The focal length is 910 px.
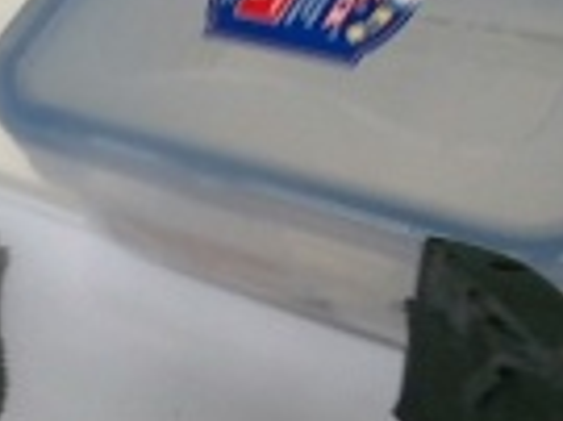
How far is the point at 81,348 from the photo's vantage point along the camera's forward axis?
0.695ft

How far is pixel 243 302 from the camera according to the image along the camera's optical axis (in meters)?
0.211

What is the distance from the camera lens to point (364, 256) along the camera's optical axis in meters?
0.155

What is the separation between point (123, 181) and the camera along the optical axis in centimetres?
16.4

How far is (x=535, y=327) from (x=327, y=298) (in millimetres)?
106

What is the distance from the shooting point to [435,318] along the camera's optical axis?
10.2 centimetres

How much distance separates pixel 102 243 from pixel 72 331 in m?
0.026

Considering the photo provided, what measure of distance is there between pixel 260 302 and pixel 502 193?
8.5cm

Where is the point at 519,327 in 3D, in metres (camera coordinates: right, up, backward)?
(0.021, -0.011, -0.087)

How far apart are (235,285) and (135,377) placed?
32 mm

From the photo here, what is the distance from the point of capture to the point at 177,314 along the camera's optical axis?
0.697ft

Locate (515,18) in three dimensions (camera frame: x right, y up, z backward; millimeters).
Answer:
(36, 30, -156)

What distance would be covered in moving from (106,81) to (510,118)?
71 mm

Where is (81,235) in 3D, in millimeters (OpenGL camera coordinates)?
(-52, -6, -232)

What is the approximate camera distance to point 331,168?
0.146 m

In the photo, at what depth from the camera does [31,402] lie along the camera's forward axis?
205mm

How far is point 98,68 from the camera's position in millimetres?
172
